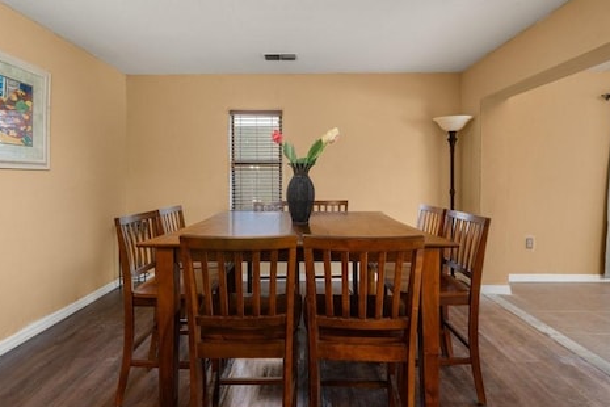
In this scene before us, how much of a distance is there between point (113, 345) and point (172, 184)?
1958mm

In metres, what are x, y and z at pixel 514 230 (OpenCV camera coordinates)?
(2.43, 0.29, 4.02)

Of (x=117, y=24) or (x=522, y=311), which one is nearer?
(x=117, y=24)

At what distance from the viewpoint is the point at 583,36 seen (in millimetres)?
2146

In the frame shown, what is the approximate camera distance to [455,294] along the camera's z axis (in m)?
1.90

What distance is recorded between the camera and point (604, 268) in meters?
4.01

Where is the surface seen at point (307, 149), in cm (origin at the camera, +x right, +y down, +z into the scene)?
(3, -65, 398)

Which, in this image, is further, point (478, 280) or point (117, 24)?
point (117, 24)

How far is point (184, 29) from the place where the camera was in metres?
2.68

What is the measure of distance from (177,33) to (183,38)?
11 centimetres

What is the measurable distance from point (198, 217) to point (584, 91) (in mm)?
4710

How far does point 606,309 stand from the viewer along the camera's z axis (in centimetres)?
324

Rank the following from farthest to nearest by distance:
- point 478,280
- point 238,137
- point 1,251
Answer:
point 238,137
point 1,251
point 478,280

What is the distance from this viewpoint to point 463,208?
3.97 metres

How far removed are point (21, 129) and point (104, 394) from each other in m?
1.93

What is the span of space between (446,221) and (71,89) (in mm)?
3345

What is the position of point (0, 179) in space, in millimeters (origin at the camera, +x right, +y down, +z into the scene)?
(-2099, -179, 2380)

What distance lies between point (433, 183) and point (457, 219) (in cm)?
196

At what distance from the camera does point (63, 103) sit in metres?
2.95

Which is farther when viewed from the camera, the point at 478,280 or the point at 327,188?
the point at 327,188

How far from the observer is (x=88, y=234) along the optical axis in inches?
133

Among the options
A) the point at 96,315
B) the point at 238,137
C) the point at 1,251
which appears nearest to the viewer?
the point at 1,251

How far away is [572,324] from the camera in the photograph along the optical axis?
2926mm
